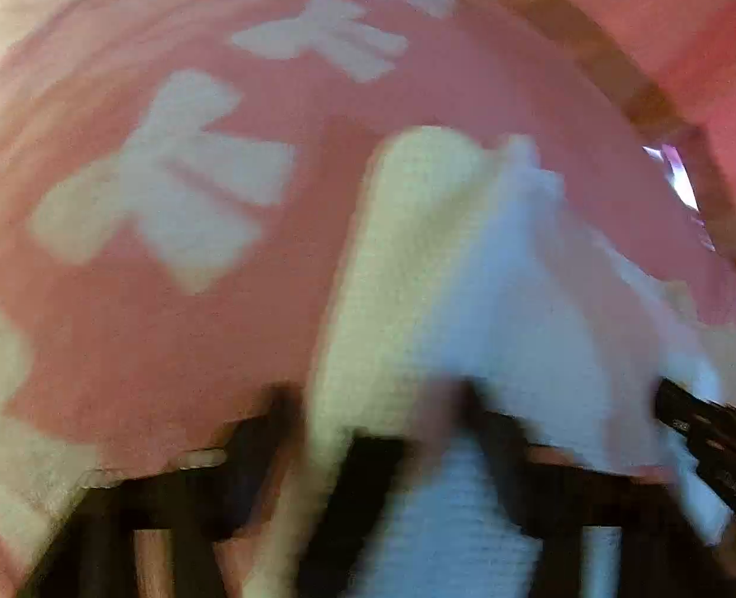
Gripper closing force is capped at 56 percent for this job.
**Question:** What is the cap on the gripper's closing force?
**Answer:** 56 percent

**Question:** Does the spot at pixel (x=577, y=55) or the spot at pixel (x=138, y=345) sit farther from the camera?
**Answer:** The spot at pixel (x=577, y=55) is more distant.

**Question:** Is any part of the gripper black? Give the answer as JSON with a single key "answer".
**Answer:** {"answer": "yes"}

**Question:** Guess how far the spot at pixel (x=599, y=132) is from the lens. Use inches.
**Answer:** Around 10.6 inches.

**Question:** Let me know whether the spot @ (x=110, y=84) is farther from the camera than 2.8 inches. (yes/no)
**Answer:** Yes.

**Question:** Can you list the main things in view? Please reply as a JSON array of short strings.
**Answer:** ["pink cloth with pale bow shapes", "pale textured fabric", "black gripper parts"]

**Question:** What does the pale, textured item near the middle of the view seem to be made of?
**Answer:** It seems to be made of a soft woven or knitted fabric.

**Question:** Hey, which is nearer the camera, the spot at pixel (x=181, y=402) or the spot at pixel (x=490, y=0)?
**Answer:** It's the spot at pixel (x=181, y=402).

